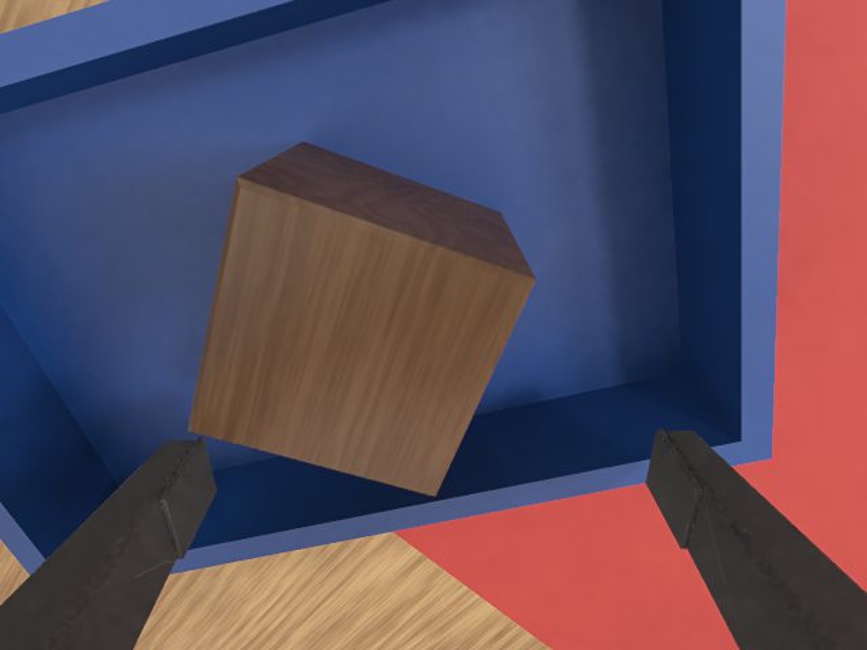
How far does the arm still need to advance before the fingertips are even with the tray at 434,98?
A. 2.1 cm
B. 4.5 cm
B.
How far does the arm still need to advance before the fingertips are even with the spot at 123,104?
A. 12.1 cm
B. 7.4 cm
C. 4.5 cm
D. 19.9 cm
C.
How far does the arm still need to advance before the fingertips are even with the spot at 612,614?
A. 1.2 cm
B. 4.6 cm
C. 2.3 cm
B.
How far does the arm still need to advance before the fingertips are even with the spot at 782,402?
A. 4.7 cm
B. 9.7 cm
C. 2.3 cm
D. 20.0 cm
A.
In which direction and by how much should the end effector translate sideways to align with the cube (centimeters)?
Left: 1.4 cm
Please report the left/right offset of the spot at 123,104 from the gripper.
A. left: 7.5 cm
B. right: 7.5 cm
A.
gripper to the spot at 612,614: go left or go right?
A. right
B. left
A.
